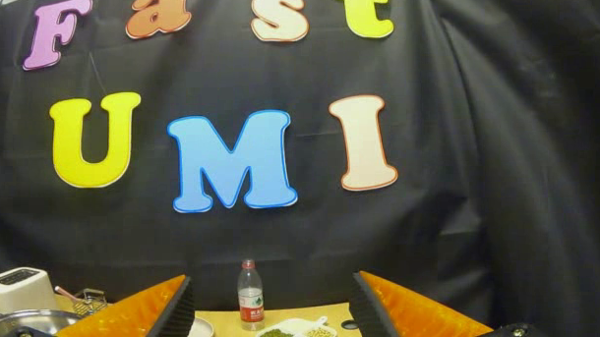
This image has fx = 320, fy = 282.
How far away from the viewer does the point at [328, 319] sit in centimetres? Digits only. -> 74.4
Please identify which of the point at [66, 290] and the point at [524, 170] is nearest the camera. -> point at [524, 170]
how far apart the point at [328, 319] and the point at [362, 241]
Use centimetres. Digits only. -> 26.4
